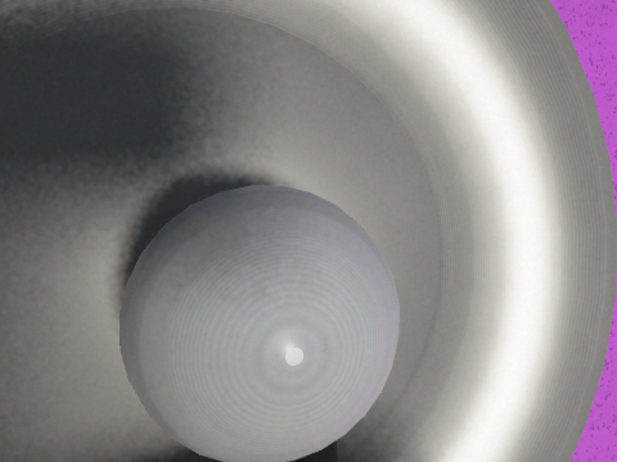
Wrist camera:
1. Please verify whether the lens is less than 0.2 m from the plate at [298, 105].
Yes
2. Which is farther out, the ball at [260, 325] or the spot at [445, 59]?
The spot at [445, 59]
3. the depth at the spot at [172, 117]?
0.098 m
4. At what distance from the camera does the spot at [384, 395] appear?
0.112 m
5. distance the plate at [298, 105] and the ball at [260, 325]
0.056 m
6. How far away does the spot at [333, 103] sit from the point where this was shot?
0.106 m
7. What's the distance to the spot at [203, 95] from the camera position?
0.100 m
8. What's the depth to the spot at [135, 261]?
0.098 m
